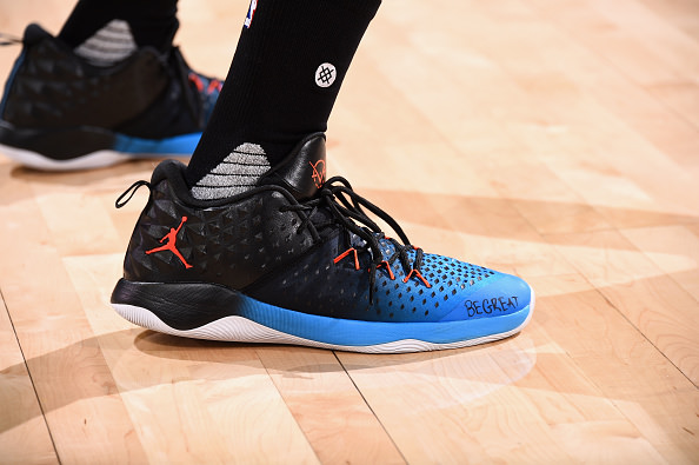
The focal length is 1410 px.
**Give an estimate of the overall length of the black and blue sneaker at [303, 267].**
30.2 cm or so.

